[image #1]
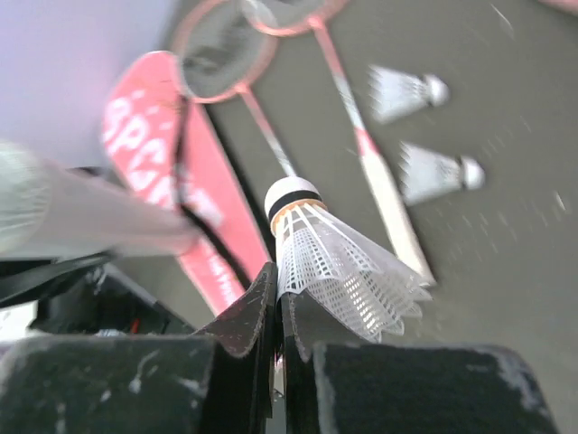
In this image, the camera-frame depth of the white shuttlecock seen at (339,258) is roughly 13 cm.
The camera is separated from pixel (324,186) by 47 cm.
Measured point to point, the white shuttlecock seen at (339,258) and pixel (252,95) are 50 cm apart.
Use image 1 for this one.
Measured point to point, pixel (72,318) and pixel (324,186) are 40 cm apart.
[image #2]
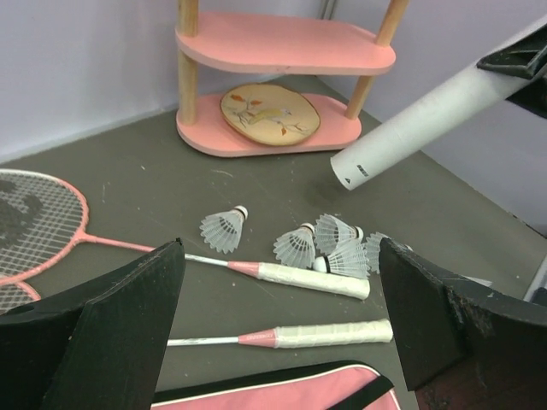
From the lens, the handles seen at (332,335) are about 43 cm away.
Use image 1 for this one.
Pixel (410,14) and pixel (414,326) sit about 39 cm from each other.
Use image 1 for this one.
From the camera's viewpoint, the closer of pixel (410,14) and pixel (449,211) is pixel (449,211).
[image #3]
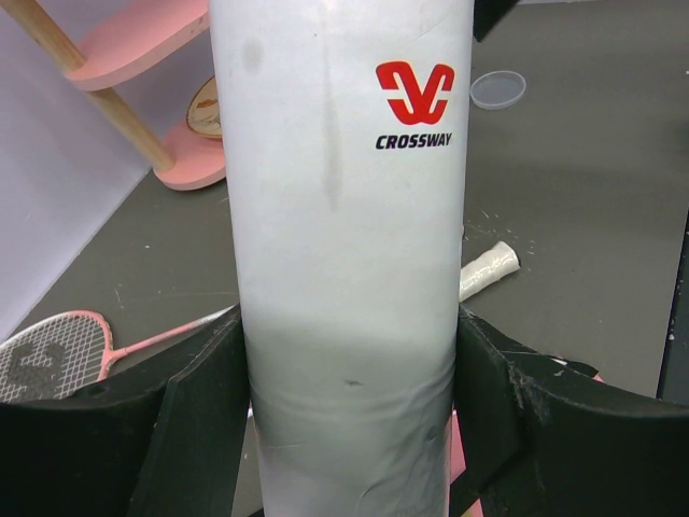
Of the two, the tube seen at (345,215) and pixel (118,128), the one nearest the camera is the tube seen at (345,215).
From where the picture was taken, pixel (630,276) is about 36 cm away.
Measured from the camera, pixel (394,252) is 9 cm away.
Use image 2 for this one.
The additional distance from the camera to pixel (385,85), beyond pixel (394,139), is 34 cm.
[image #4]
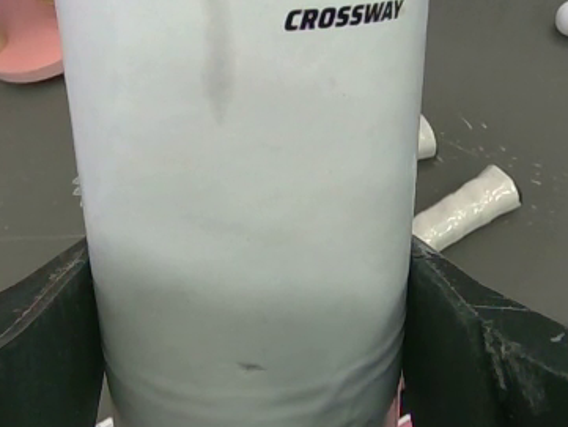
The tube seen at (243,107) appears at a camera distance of 8 cm.
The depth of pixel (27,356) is 9 cm.
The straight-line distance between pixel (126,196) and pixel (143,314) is 2 cm.
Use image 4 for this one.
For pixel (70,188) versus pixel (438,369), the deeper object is pixel (70,188).
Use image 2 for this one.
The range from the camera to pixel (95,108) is 61 cm.
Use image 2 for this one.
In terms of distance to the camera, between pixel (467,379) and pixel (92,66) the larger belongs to pixel (92,66).
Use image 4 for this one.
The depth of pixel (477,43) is 47 cm.
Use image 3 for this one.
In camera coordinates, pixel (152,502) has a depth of 7 cm.
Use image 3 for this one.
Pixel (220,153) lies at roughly 59 cm from the camera.
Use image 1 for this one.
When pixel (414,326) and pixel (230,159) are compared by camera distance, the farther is pixel (230,159).
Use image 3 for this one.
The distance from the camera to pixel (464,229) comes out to 43 cm.
